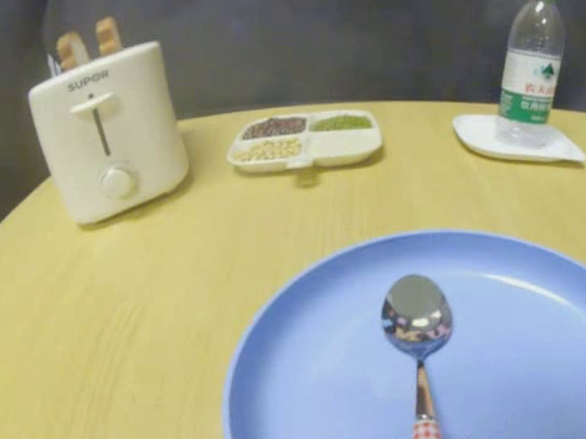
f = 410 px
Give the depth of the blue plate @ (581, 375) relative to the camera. approx. 13.8cm
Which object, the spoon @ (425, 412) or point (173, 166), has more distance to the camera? point (173, 166)
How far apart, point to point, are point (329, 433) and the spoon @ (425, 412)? approx. 4.2cm
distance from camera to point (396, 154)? approx. 40.7cm
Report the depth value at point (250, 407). approx. 15.2cm
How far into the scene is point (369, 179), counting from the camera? approx. 35.8cm
